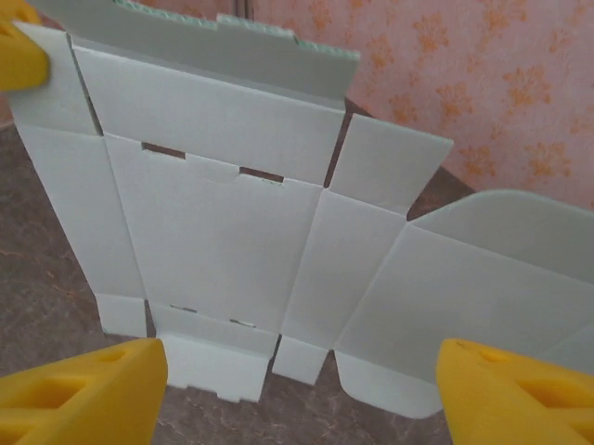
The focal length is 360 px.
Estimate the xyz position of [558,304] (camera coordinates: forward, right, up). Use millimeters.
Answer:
(178, 128, -42)

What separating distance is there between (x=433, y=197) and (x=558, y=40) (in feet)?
0.753

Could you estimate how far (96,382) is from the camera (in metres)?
0.068

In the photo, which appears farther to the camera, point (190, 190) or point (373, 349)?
point (373, 349)

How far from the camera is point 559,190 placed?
1.486ft

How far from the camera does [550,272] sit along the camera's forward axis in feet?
0.538

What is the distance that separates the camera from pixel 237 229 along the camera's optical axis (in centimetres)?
18.9

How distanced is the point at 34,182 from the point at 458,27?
1.965 ft

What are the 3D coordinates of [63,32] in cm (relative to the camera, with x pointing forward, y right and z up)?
(12.8, -8.5, 6.7)

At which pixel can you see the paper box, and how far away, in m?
(223,213), 0.183 m

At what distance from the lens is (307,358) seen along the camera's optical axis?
0.905ft

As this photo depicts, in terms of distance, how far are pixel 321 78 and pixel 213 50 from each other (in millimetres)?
39

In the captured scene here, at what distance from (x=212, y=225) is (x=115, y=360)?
0.116 metres

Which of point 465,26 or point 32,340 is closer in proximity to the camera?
point 32,340

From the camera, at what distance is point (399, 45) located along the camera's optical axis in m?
0.529

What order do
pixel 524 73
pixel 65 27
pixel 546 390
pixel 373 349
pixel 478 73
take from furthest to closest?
1. pixel 478 73
2. pixel 524 73
3. pixel 373 349
4. pixel 65 27
5. pixel 546 390

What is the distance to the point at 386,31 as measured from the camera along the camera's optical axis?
53.4 cm

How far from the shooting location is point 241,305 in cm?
24.2
